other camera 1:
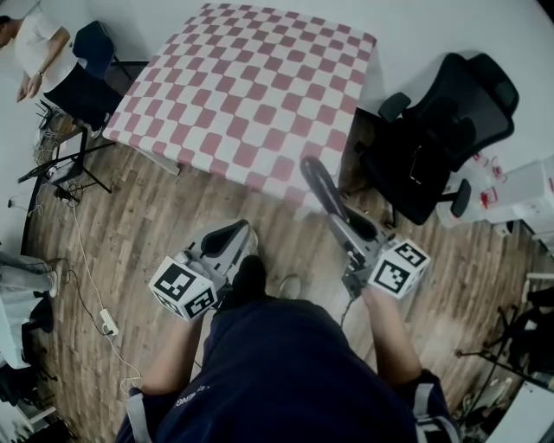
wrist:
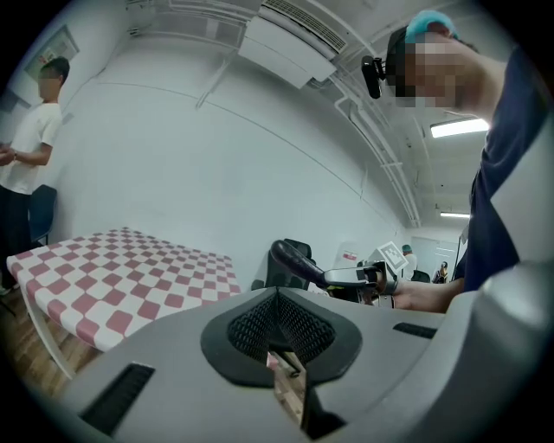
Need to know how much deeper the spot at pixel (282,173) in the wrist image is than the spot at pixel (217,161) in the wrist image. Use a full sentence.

The depth of the spot at pixel (282,173) in the wrist image exceeds that of the spot at pixel (217,161) in the wrist image by 11 inches.

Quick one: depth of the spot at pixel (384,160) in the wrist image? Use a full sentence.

From the lens, the spot at pixel (384,160) in the wrist image is about 64 inches away.

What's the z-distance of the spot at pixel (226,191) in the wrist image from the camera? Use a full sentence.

The camera is separated from the spot at pixel (226,191) in the wrist image by 44 inches.

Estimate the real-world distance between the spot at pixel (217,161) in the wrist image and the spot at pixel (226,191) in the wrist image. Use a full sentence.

Taking depth into account, the spot at pixel (217,161) in the wrist image and the spot at pixel (226,191) in the wrist image are 12 inches apart.

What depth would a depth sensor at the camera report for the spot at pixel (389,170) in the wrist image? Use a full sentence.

Along the camera's viewing axis, the spot at pixel (389,170) in the wrist image is 71 inches out.

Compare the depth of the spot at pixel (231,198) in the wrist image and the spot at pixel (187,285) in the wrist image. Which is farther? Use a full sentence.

Of the spot at pixel (231,198) in the wrist image and the spot at pixel (187,285) in the wrist image, the more remote from the camera is the spot at pixel (231,198) in the wrist image.

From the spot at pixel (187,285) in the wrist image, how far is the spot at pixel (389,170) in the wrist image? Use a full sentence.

The distance of the spot at pixel (187,285) in the wrist image from the spot at pixel (389,170) in the wrist image is about 117 inches.

